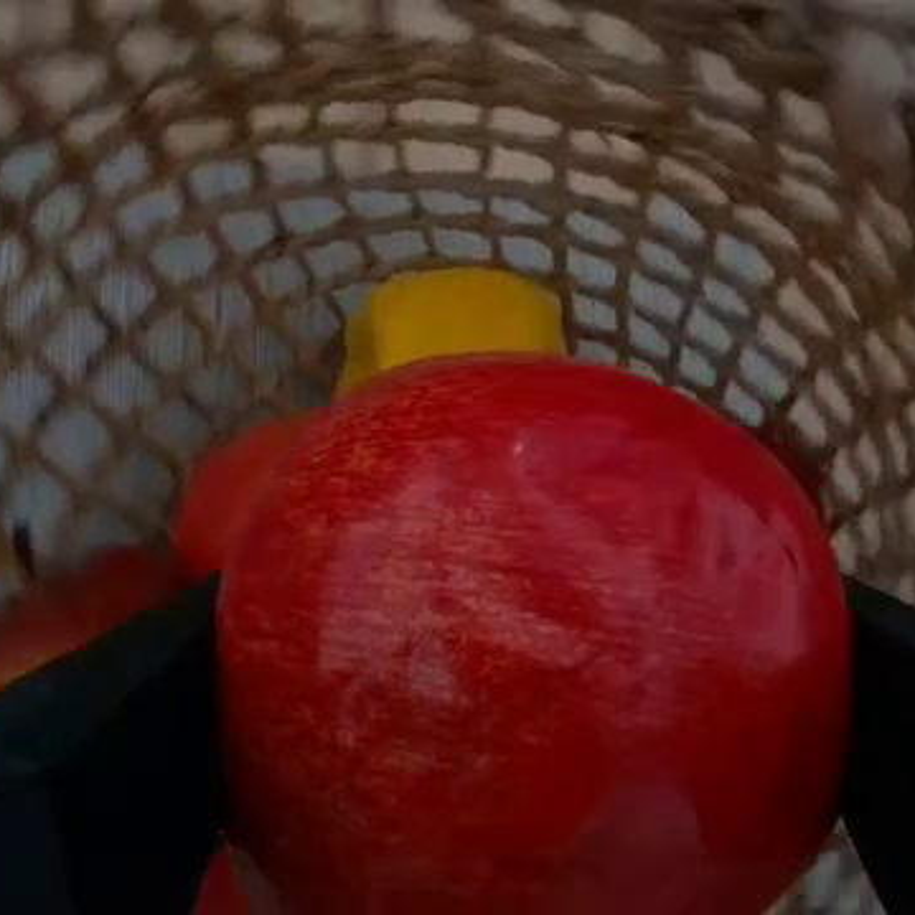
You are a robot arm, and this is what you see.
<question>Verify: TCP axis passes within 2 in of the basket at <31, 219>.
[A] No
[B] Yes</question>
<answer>A</answer>
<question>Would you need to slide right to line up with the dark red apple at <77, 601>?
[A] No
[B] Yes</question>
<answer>A</answer>
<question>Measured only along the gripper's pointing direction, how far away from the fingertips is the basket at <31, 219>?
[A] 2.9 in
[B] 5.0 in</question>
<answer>B</answer>
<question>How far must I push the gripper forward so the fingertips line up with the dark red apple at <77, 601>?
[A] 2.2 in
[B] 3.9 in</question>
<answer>B</answer>
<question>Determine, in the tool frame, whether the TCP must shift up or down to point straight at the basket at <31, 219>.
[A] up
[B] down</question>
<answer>A</answer>
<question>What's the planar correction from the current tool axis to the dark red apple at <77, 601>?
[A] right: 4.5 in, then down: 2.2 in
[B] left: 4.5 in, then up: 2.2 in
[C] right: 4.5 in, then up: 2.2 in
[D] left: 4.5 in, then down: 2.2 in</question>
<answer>D</answer>
